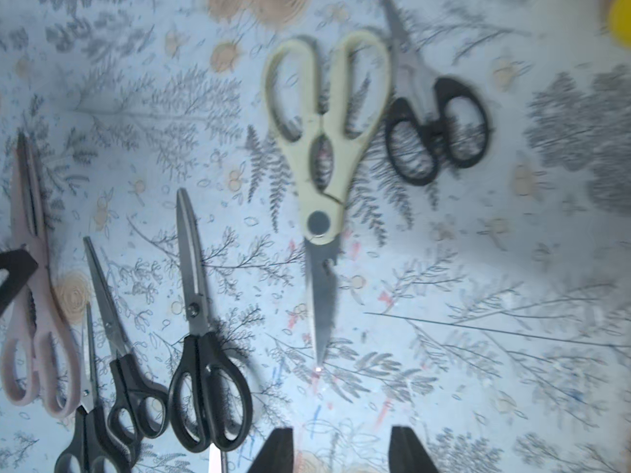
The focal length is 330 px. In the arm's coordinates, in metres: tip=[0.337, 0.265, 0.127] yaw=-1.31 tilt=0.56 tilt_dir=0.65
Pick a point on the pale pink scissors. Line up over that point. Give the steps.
Pale pink scissors: pixel (32, 328)
Where the gripper would land: (383, 355)
Error right in the image ≈ -0.283 m
Error up in the image ≈ 0.004 m
Image right, in the arm's axes = (cos(yaw), sin(yaw)) = (cos(-1.31), sin(-1.31)) = (0.258, -0.966)
Image up, in the arm's axes = (-sin(yaw), cos(yaw)) = (0.966, 0.258)
Move = error right × image right + error up × image up = -0.283 × (0.258, -0.966) + 0.004 × (0.966, 0.258) = (-0.069, 0.274) m
New position = tip + move = (0.337, 0.265) + (-0.069, 0.274) = (0.268, 0.539) m
Length of the move = √((-0.069)² + 0.274²) = 0.283 m
Lined up to begin with (within 0.02 m)? 0.283 ≥ 0.02, so no
